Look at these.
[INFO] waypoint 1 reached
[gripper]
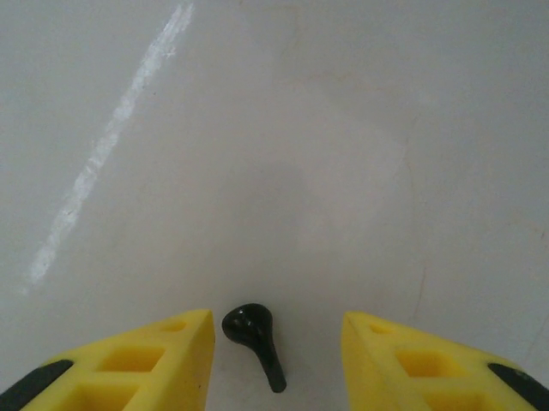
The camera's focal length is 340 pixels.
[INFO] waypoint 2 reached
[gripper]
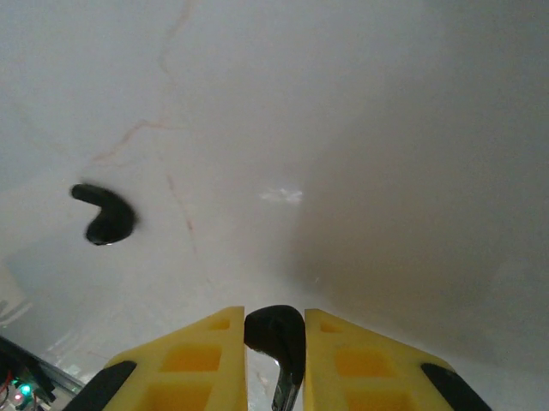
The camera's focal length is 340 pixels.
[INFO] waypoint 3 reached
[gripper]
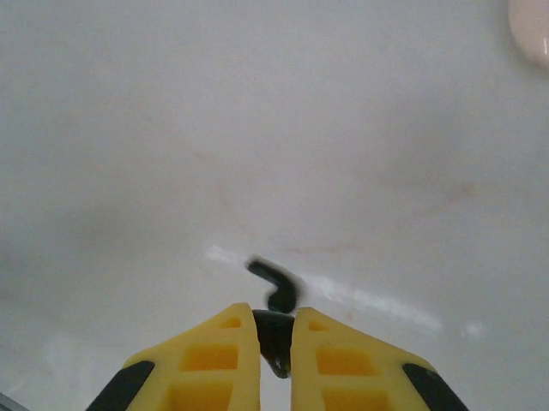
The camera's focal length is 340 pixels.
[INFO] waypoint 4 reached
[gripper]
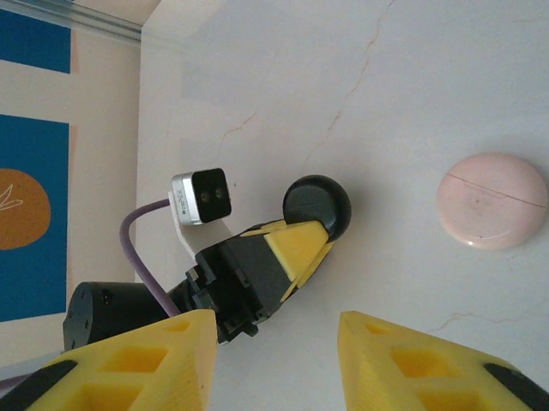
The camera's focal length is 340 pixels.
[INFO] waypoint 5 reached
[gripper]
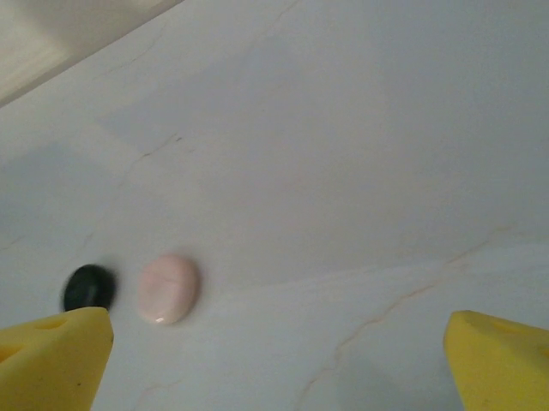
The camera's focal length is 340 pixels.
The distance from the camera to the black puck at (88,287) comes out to 27.1 cm.
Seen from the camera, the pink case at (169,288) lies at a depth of 22.9 cm.
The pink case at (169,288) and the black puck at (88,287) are 9.0 cm apart.
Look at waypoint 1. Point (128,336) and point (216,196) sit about 5.4 cm from each other.
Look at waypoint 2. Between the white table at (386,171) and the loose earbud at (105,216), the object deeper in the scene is the loose earbud.
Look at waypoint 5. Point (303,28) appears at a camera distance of 30.1 cm.
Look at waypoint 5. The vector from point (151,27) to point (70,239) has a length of 29.0 cm.
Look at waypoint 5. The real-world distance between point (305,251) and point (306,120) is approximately 10.4 cm.
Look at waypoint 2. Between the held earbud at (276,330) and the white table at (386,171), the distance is 4.6 cm.
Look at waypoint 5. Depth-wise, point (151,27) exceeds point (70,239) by 9.9 cm.
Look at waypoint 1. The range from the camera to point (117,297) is 11.5 cm.
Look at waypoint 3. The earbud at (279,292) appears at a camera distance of 16.6 cm.
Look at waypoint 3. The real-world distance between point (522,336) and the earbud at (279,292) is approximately 10.3 cm.
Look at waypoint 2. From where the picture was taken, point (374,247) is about 8.1 cm away.
